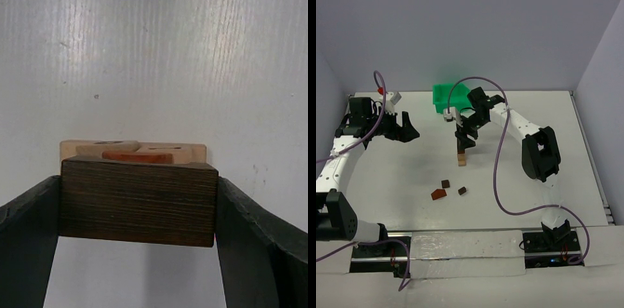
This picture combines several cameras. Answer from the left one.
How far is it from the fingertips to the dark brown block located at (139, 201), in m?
Approx. 0.014 m
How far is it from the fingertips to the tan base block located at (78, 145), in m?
Approx. 0.084 m
